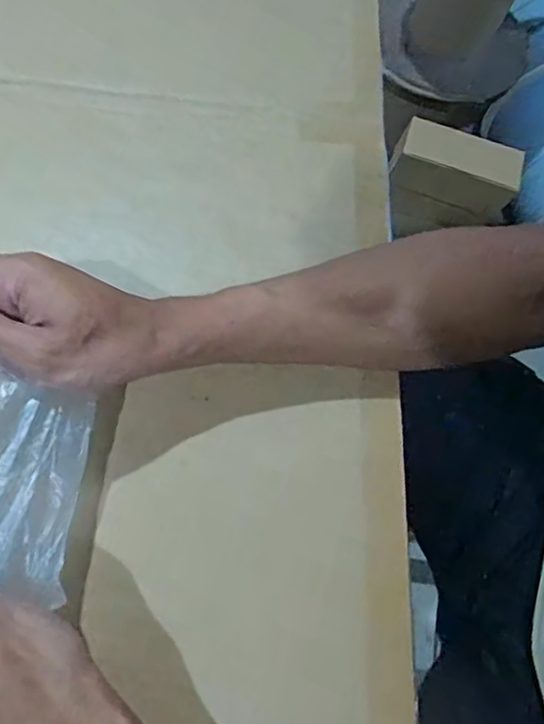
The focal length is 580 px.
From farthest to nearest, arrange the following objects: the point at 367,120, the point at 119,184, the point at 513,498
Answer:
the point at 513,498 → the point at 367,120 → the point at 119,184

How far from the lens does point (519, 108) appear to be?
1109mm

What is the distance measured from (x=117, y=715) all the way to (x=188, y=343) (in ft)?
0.542

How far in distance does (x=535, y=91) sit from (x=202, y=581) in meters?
1.143

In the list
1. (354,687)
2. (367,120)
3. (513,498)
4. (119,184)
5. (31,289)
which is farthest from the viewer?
(513,498)

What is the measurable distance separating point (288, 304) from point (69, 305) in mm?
123

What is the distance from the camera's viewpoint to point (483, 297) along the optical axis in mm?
351

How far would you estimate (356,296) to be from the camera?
0.338 m

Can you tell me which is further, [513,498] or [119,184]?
[513,498]

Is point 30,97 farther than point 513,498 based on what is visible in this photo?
No

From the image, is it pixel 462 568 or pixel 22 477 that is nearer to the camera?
pixel 22 477

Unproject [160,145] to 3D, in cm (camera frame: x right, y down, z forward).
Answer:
(-8.9, -17.4, 42.9)

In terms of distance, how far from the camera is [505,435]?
0.515 metres

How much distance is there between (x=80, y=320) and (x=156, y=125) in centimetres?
23.4

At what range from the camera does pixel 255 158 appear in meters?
0.438

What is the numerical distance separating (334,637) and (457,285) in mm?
209

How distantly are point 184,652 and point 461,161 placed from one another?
95.4cm

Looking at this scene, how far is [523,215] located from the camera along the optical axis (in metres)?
1.168

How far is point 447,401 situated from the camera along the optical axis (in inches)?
20.85

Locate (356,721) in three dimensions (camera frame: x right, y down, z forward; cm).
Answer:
(4.0, 18.1, 34.6)

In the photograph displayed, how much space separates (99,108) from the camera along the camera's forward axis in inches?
16.78

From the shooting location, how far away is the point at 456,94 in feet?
3.837

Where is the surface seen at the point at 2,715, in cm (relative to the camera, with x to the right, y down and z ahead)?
(-10.6, 13.3, 23.6)
